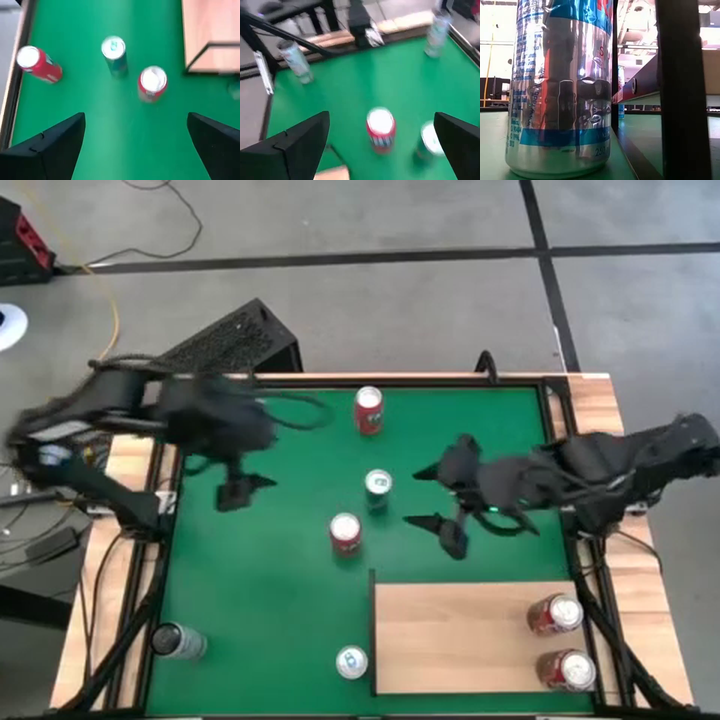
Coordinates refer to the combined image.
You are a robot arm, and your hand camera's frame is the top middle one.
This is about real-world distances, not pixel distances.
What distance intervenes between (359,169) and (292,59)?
373 millimetres

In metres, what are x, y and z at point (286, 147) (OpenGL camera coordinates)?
(-0.028, -0.021, -0.061)

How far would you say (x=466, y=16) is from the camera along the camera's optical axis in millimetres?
2303

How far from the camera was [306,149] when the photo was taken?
0.075 m

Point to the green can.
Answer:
[431, 142]

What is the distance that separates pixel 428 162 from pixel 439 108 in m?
0.168

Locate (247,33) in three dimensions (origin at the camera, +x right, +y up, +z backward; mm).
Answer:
(-354, 178, -521)

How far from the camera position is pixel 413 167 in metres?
0.379

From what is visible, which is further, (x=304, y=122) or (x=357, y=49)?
(x=357, y=49)

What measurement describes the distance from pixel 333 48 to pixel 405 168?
1.733 ft

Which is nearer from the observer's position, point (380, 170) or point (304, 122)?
point (304, 122)

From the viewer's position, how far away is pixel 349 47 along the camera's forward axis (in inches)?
26.93

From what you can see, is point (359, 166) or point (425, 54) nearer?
point (359, 166)

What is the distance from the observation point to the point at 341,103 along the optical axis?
0.524 metres

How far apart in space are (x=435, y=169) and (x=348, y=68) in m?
0.432

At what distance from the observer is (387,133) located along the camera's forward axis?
1.021ft

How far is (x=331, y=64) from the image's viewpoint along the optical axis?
650 mm

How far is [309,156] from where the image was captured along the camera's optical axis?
0.078 metres
